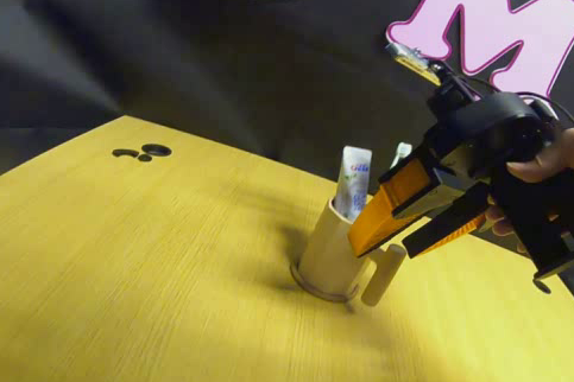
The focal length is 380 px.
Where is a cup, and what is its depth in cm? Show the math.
Location: (330, 267)
Opposite edges: (308, 239), (387, 286)
Size in pixels = sqrt((387 - 308)**2 + (286 - 239)**2) = 92 px
True size ~ 9.9 cm
Depth = focal length * true size / size in pixels = 380 * 9.9 / 92 = 40.9 cm
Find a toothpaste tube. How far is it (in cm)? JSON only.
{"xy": [352, 188], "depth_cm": 38.1}
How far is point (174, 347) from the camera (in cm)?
28.3
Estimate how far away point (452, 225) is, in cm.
29.5
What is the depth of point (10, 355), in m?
0.21
